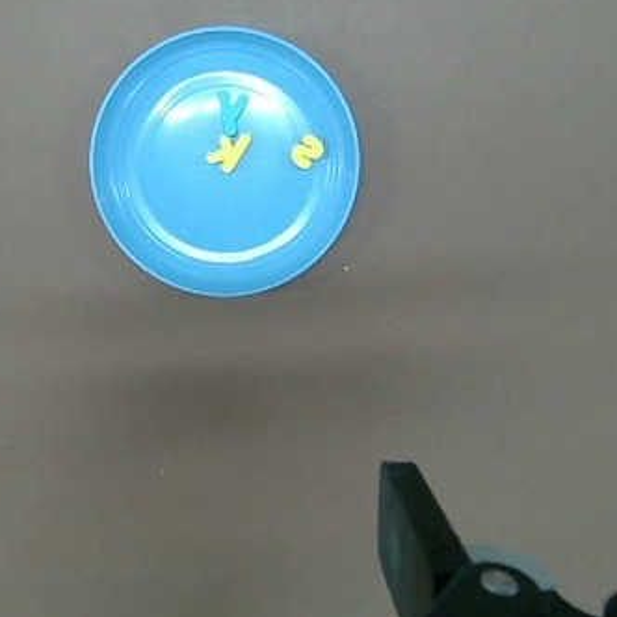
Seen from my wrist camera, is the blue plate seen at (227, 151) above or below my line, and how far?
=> 69 mm up.
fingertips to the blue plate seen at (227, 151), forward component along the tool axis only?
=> 381 mm.
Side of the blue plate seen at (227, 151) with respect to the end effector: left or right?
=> Right.
